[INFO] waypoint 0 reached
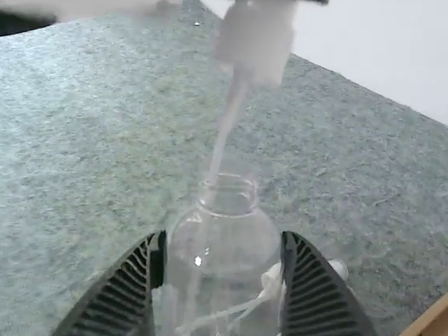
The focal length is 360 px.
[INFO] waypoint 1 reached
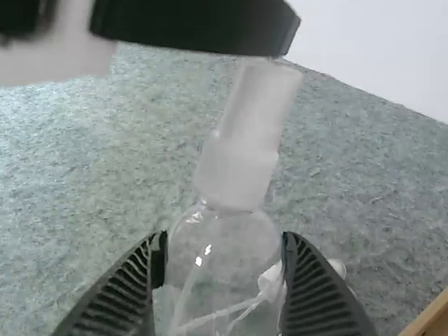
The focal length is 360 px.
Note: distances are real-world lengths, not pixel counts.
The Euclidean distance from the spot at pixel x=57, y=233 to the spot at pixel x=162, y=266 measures twenty centimetres.
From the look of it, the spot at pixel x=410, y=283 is twenty-five centimetres from the camera.
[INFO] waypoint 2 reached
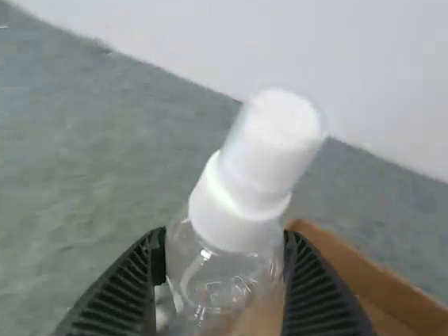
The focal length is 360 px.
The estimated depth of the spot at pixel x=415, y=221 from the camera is forty-five centimetres.
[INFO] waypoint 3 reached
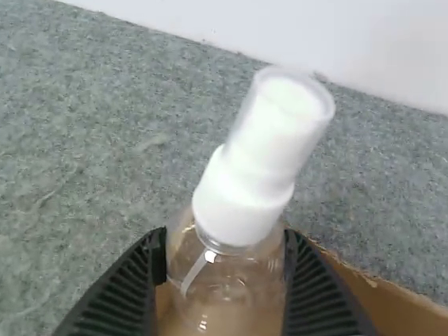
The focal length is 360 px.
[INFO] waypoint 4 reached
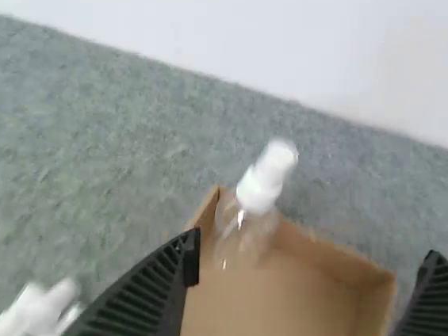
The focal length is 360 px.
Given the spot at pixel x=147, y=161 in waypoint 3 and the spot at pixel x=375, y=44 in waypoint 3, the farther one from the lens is the spot at pixel x=375, y=44 in waypoint 3.
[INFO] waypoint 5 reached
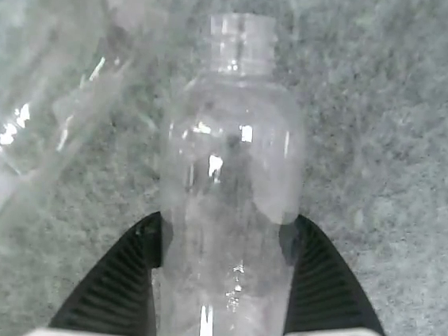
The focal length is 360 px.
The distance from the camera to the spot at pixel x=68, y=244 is thirteen centimetres.
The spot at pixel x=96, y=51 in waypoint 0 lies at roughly forty-six centimetres from the camera.
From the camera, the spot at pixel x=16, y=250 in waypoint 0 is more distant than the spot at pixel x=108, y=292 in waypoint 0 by eighteen centimetres.
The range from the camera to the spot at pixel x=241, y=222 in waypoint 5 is thirteen centimetres.
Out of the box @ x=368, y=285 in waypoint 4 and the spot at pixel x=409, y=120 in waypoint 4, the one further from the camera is the spot at pixel x=409, y=120 in waypoint 4.
